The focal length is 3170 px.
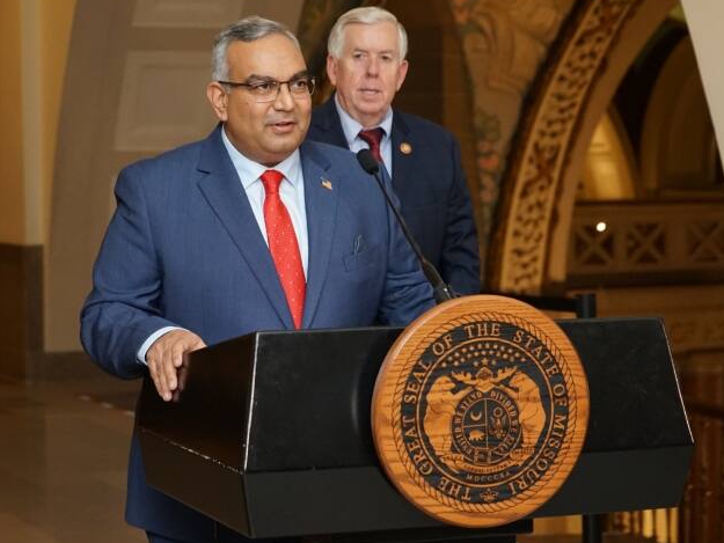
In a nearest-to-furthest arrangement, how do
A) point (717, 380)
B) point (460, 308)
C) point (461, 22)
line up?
1. point (460, 308)
2. point (461, 22)
3. point (717, 380)

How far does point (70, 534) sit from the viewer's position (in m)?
11.0

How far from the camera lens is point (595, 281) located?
26233 millimetres

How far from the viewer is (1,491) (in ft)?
41.5

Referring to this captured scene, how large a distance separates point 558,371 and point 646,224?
2367 cm

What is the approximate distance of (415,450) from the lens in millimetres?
3812

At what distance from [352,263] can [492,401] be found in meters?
1.15

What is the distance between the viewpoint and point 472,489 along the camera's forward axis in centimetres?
386

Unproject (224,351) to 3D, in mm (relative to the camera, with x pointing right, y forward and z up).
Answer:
(-177, 4062, -102)

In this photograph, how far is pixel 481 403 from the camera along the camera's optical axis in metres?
3.86

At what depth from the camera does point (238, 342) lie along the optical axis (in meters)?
3.96

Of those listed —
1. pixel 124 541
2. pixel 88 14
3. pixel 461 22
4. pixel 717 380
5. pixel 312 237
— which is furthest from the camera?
pixel 717 380

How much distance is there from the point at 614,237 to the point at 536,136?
5.06m

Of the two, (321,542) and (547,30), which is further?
(547,30)

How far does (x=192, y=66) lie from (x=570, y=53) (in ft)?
12.9

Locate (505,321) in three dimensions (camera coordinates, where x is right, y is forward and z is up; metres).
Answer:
(0.18, 3.93, -0.06)

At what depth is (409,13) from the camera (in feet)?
69.3

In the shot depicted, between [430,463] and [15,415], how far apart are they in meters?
13.2

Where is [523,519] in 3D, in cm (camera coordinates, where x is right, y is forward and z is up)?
(21, 409, -32)

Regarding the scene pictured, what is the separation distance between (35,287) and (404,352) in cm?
1598

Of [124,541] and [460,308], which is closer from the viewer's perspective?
[460,308]

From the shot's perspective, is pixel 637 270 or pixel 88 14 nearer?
pixel 88 14

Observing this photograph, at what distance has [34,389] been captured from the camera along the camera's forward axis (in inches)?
744
